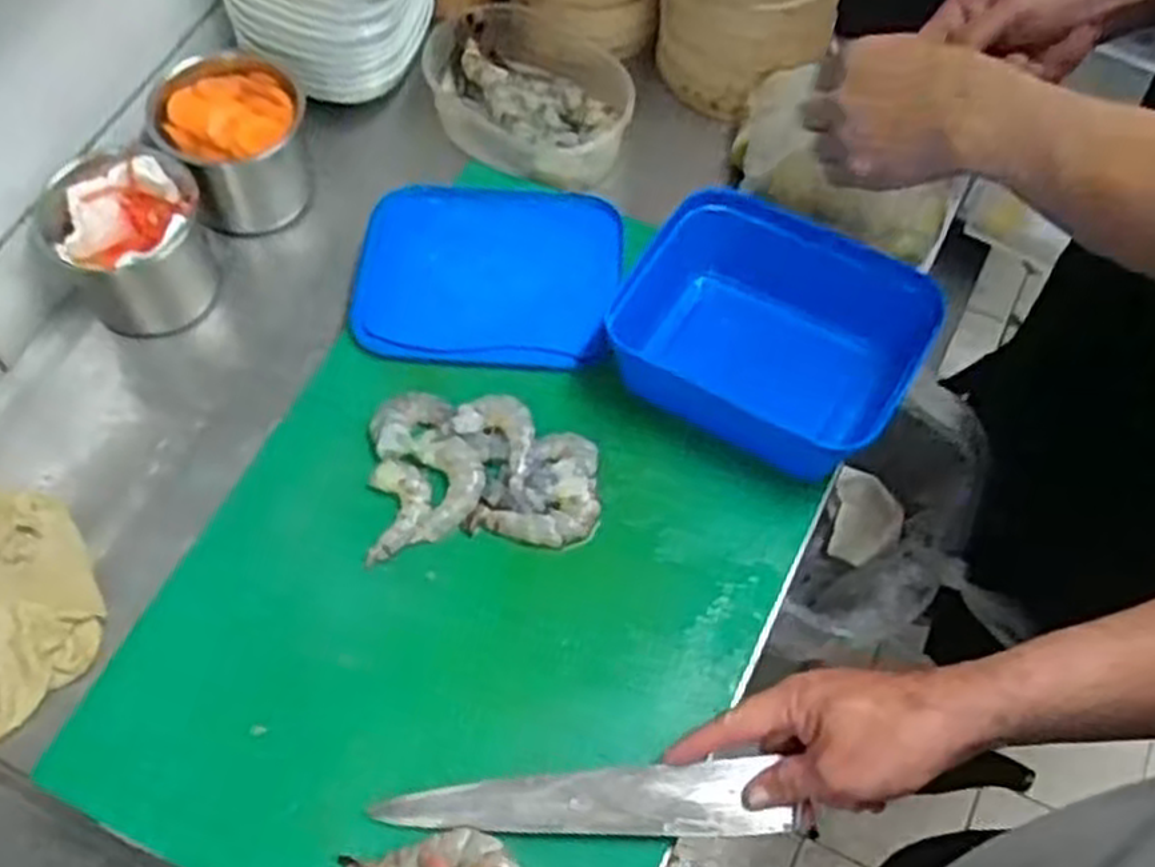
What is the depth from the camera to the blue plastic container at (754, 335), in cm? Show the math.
Edge pixels: (634, 264), (905, 399)
Physical size across the line of sight ≈ 21.7 cm
Apparent size = √((905 - 634)² + (399 - 264)²) = 303 px
Focal length ≈ 1000 px
Depth = focal length · physical size / apparent size = 1000 · 21.7 / 303 = 71.6 cm
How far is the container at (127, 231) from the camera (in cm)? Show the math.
Edge pixels: (130, 146), (130, 338)
Physical size across the line of sight ≈ 15.2 cm
Apparent size = 338 - 146 = 192 px
Depth = focal length · physical size / apparent size = 1000 · 15.2 / 192 = 79.2 cm
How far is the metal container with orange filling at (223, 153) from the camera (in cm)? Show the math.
Edge pixels: (235, 51), (235, 237)
Physical size across the line of sight ≈ 15.5 cm
Apparent size = 237 - 51 = 186 px
Depth = focal length · physical size / apparent size = 1000 · 15.5 / 186 = 83.3 cm
